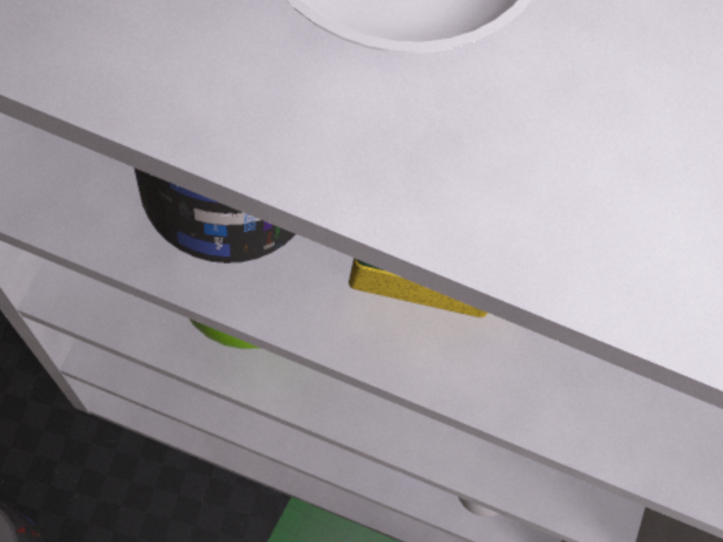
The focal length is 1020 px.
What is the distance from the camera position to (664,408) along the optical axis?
1.403 ft

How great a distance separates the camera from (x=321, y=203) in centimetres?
28.3

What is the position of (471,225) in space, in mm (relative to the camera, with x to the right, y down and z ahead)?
(31, -13, 286)

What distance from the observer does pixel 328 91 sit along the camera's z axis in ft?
0.966

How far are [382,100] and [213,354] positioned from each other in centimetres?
29.3

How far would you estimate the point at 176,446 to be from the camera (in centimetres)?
82.5

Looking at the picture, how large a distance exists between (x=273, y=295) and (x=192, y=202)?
0.245 feet

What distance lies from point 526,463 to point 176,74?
345 millimetres

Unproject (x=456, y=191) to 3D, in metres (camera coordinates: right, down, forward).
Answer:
(0.027, -0.022, 0.289)

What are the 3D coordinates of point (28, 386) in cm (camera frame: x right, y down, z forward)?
(-27.3, 9.4, 84.2)

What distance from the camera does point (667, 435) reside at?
0.424 metres

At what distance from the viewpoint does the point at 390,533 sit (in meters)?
0.823

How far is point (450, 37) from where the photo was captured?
284 mm

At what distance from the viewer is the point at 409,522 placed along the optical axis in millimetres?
827

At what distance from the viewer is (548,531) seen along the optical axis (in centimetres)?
55.7
